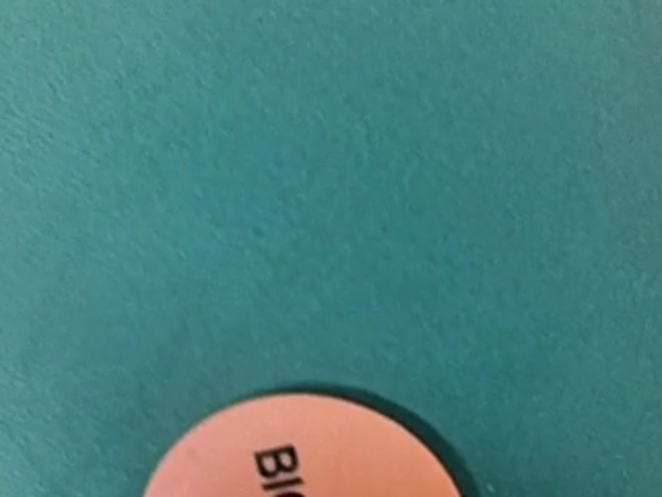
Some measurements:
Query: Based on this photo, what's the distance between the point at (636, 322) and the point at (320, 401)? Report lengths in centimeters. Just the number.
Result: 4.7
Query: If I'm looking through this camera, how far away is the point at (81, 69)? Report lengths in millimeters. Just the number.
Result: 102
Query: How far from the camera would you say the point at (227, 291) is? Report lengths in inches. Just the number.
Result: 3.9
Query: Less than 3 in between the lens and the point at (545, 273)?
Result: no
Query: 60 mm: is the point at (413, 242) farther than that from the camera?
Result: yes
